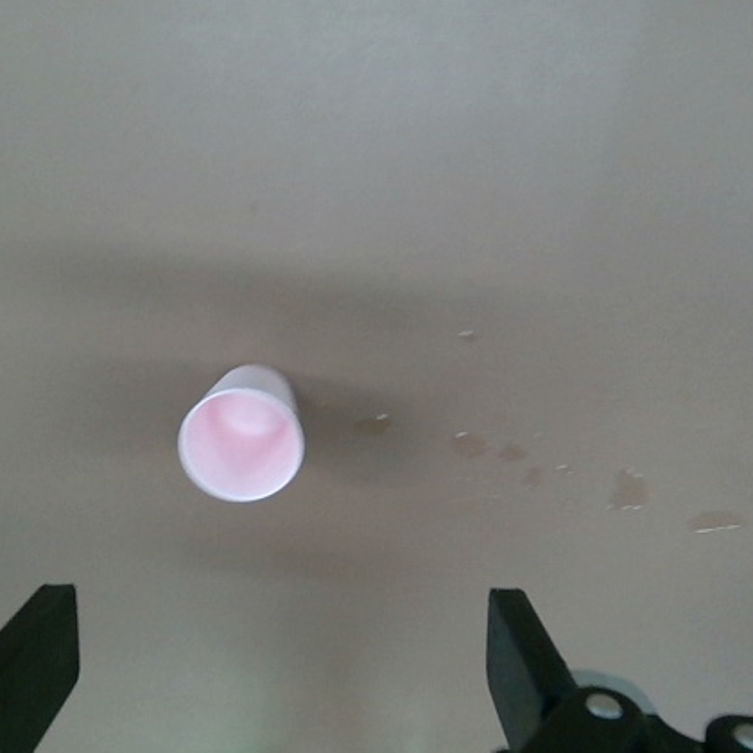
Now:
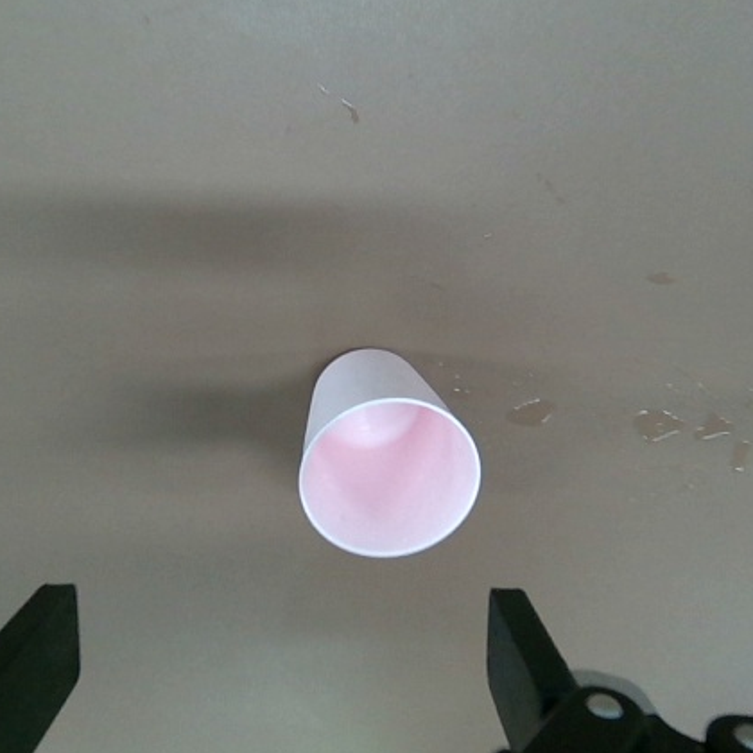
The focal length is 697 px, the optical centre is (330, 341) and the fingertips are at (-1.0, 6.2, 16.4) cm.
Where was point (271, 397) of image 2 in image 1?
[184, 393]
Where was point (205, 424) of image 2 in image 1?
[135, 409]
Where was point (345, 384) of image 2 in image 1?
[227, 381]
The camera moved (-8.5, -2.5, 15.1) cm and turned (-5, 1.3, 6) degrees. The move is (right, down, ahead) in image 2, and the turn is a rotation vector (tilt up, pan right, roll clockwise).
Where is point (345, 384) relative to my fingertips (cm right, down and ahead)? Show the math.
Same point in image 1: (227, 381)
Lens distortion: small
Corrected for the turn = (227, 381) rotated by (5, -1.3, -6) degrees = (213, 332)
Shift in x = 213 - 345 = -132 px
Pixels from centre = 213 - 330 = -117 px
Depth = (focal length * move right - pixels from centre * move ahead) / shift = (697 * (-8.5) - (-117) * 15.1) / (-132) = (-5924.5 - (-1766.7)) / (-132) = -4157.8 / (-132) = 31.5 cm
Right of the camera = (x - centre x) * depth / focal length = (345 - 330) * 31.5 / 697 = 0.7 cm
Down from the camera = (y - centre y) * depth / focal length = (384 - 341) * 31.5 / 697 = 1.9 cm
Offset = (right, down, depth) - fingertips = (0.7, 1.9, 31.5) - (-1.0, 6.2, 16.4) = (1.7, -4.3, 15.1) cm
Is that point where the fingertips would close? no
